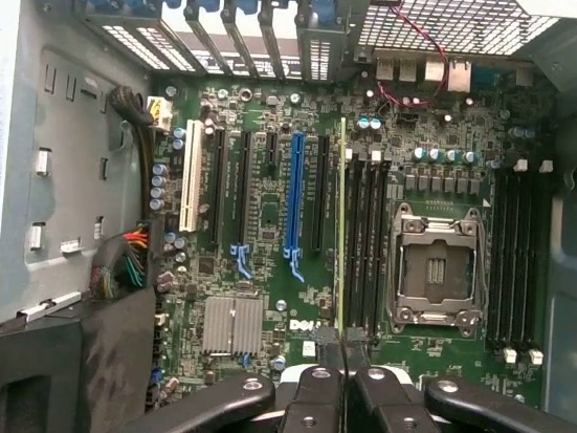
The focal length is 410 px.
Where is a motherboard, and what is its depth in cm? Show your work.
Location: (440, 259)
Opposite edges: (165, 234), (546, 234)
Span in the image = 546 - 165 = 381 px
True span ≈ 30.3 cm
Distance = focal length * true span / span in the image = 410 * 30.3 / 381 = 32.6 cm
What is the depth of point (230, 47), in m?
0.266
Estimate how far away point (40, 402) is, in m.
0.197
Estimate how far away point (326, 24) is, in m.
0.224
